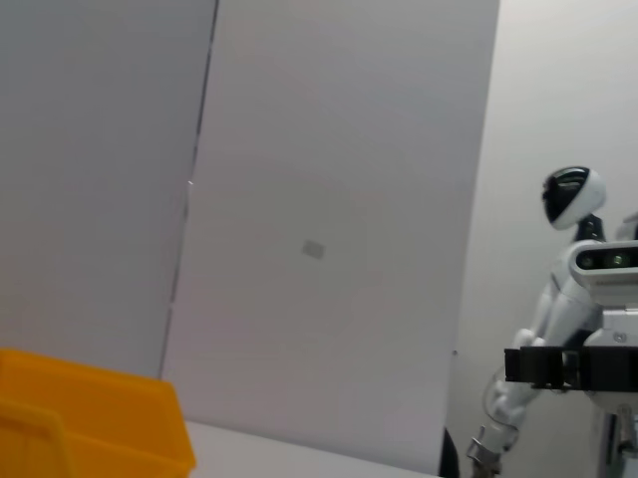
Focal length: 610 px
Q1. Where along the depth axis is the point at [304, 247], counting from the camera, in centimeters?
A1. approx. 84.8 cm

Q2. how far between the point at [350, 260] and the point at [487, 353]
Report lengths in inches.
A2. approx. 73.9 in

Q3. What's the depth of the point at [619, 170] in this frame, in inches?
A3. approx. 102.8 in

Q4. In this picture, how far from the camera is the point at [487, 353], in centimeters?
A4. approx. 252.7 cm

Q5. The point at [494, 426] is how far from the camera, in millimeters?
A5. approx. 1871 mm

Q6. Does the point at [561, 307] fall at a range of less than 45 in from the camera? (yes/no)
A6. no

